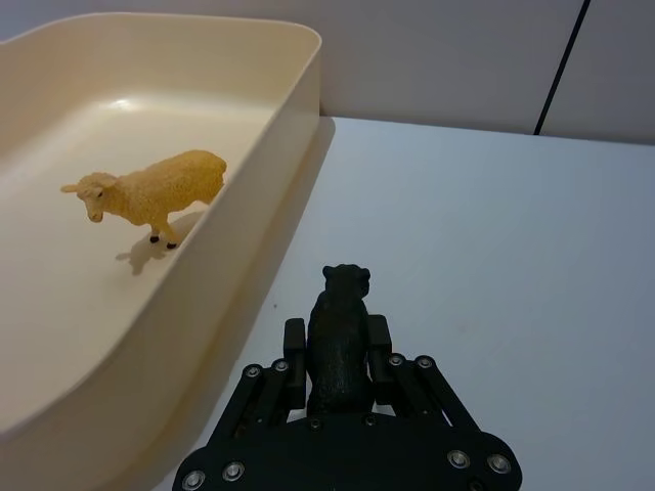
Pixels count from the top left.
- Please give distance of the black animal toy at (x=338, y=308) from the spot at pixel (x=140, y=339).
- approx. 0.074 m
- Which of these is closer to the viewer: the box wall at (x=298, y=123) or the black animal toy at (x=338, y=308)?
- the black animal toy
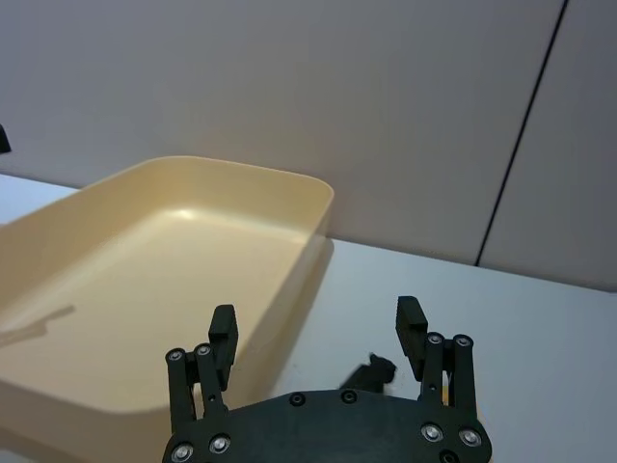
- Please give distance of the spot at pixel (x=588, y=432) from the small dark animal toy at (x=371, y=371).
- approx. 0.179 m
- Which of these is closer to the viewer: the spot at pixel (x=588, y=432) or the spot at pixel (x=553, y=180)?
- the spot at pixel (x=588, y=432)
